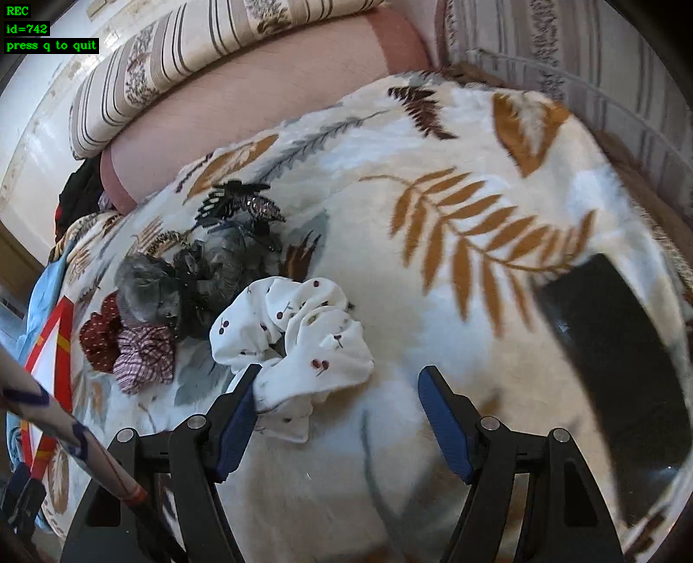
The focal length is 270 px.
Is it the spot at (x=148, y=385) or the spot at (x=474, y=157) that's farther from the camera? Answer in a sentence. The spot at (x=474, y=157) sits farther back.
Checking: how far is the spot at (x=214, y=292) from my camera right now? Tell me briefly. 14.8 cm or so.
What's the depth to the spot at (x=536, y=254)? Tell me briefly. Roughly 13.4 cm from the viewpoint.
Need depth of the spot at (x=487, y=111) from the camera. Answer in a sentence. I'd estimate 22.3 cm.
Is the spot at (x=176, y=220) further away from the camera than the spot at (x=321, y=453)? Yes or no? Yes
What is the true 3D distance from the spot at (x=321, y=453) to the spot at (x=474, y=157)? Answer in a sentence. They're about 25.3 cm apart.
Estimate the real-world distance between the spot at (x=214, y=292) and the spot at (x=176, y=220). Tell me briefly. Approximately 21.7 cm.
